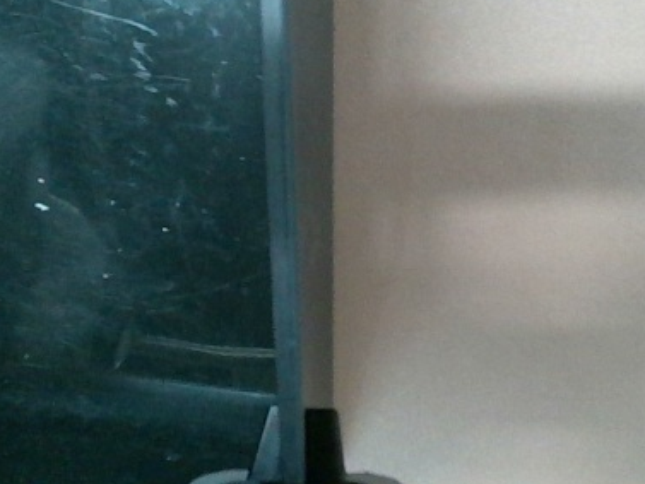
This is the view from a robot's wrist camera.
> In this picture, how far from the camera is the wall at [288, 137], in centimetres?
About 10.1 cm.
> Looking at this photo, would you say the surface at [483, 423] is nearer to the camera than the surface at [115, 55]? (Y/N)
N
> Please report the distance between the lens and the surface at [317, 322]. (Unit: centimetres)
Roughly 14.9 cm from the viewpoint.
